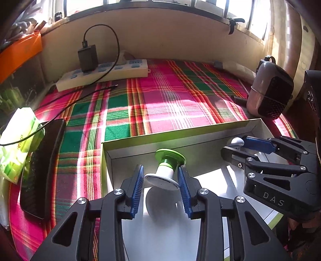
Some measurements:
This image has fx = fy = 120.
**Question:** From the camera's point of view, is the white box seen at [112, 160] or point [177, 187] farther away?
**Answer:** the white box seen at [112, 160]

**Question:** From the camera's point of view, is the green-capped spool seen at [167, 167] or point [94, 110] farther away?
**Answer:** point [94, 110]

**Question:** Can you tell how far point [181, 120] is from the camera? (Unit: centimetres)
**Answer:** roughly 19.0 centimetres

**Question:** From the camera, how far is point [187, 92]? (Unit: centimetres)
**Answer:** roughly 24.5 centimetres

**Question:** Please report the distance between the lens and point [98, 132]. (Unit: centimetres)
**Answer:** roughly 16.5 centimetres

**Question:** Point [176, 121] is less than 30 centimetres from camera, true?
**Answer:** yes

